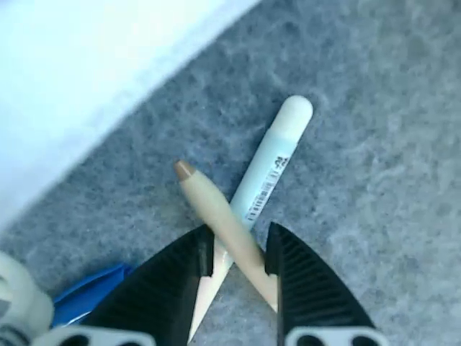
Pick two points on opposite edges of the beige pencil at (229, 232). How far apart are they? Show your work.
True size ≈ 1.1 cm
Endpoints: (220, 240), (242, 223)
Size in the image = sqrt((242 - 220)^2 + (240 - 223)^2) = 28 px
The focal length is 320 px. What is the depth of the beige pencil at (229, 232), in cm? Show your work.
Depth = focal length * true size / size in the image = 320 * 1.1 / 28 = 12.6 cm
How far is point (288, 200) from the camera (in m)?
0.136
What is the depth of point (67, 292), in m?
0.142
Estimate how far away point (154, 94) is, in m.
0.121
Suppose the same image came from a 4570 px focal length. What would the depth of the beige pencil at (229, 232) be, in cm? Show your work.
Depth = focal length * true size / size in the image = 4570 * 1.1 / 28 = 179.5 cm
